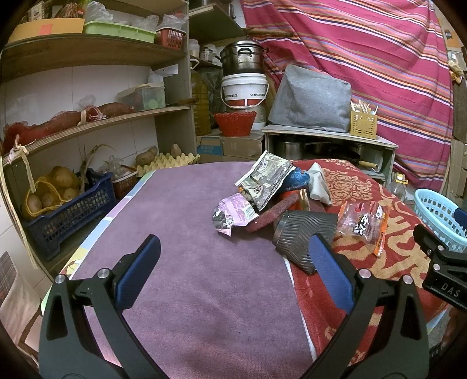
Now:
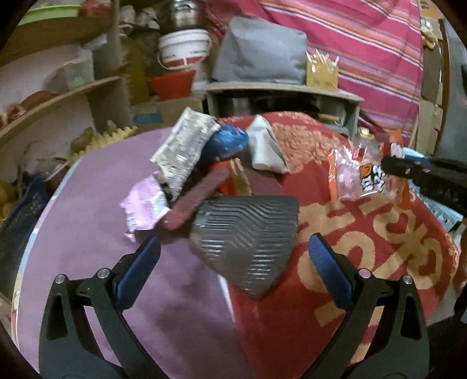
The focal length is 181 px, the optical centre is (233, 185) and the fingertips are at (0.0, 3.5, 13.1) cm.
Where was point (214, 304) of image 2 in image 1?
[281, 277]
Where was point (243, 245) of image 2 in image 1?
[306, 237]
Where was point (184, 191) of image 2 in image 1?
[267, 206]
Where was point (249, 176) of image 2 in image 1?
[309, 201]
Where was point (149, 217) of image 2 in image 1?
[242, 219]
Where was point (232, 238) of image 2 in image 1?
[300, 233]
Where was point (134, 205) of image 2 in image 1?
[230, 211]
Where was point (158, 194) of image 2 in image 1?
[248, 206]
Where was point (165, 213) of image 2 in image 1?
[255, 217]
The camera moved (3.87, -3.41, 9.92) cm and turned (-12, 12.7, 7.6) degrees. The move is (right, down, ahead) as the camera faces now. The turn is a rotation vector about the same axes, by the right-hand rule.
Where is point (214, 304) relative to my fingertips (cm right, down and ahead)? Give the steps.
In image 1: (281, 277)
Lens distortion: too large to triangulate
Depth ≈ 12.2 cm
Right of the camera ≈ -1.6 cm
Down from the camera ≈ 9.6 cm
From the fingertips = (right, down, depth) − fingertips = (-1.6, 9.6, 12.2) − (0.0, 3.5, 13.1) = (-1.6, 6.1, -0.9) cm
Would closing now pinch that exact spot? no
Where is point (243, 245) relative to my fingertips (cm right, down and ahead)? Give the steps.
In image 1: (306, 237)
Lens distortion: small
Corrected for the turn = (306, 237) rotated by (12, -12.7, -7.6) degrees = (264, 189)
Disparity in y = 189 − 245 = -56 px
Pixels from centre = 189 − 185 = 4 px
Depth = (focal length × move down − pixels from centre × move ahead) ÷ disparity = (181 × (-3.41) − 4 × 9.92) ÷ (-56) = (-617.21 − 39.68) ÷ (-56) = -656.89 ÷ (-56) = 11.7 cm
Right of the camera = (x − centre x) × depth ÷ focal length = (243 − 233) × 11.7 ÷ 181 = 0.6 cm
Down from the camera = (y − centre y) × depth ÷ focal length = (245 − 185) × 11.7 ÷ 181 = 3.9 cm
From the fingertips = (right, down, depth) − fingertips = (0.6, 3.9, 11.7) − (0.0, 3.5, 13.1) = (0.6, 0.4, -1.4) cm
Would closing now pinch that exact spot? yes
